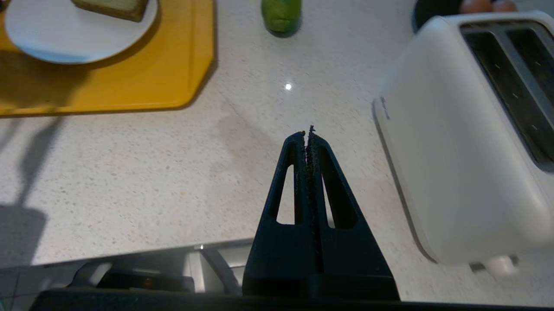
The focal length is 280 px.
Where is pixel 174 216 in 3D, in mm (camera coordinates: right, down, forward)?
(-114, 68, 314)

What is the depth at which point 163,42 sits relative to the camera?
1.359ft

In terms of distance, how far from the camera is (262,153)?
1.152ft

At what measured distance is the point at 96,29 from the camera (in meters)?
0.40

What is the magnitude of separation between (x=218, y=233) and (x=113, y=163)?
152 mm

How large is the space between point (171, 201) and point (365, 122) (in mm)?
265

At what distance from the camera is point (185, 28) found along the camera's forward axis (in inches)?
16.77

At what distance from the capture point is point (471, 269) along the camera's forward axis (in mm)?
315

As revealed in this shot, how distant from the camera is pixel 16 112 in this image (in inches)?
13.68

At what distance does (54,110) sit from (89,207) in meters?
0.14

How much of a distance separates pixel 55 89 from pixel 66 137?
80 millimetres

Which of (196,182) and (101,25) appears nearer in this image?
(196,182)

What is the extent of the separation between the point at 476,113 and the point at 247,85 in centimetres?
27.1

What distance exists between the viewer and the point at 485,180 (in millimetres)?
225

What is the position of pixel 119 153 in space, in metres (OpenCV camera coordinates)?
(-0.189, -0.003, 0.338)

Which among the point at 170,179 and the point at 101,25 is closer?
the point at 170,179

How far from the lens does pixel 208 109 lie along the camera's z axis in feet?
1.22

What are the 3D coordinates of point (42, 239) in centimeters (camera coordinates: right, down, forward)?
(-24.8, 9.0, 29.7)

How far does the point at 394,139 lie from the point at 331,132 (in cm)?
7.7

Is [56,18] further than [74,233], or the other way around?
[56,18]

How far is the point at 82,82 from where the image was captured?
37.9cm
